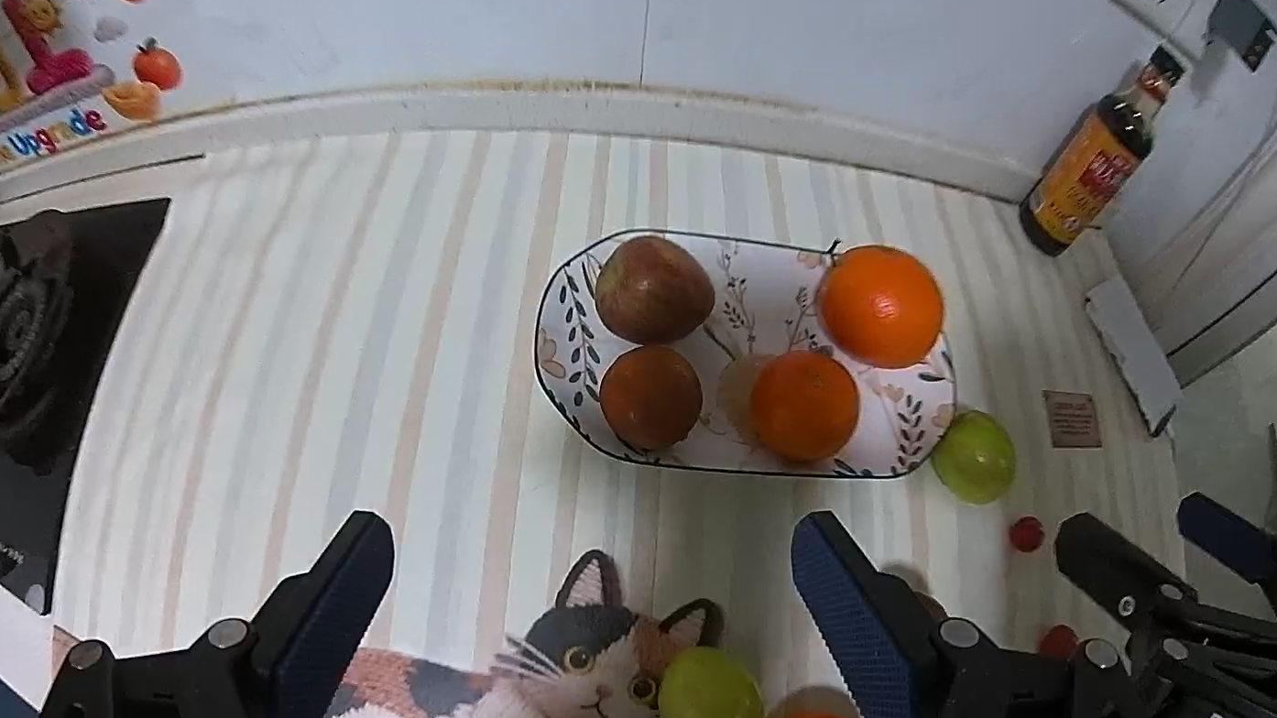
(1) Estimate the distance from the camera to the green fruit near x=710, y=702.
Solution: Roughly 228 millimetres.
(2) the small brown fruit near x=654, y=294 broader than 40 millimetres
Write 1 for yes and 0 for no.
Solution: 1
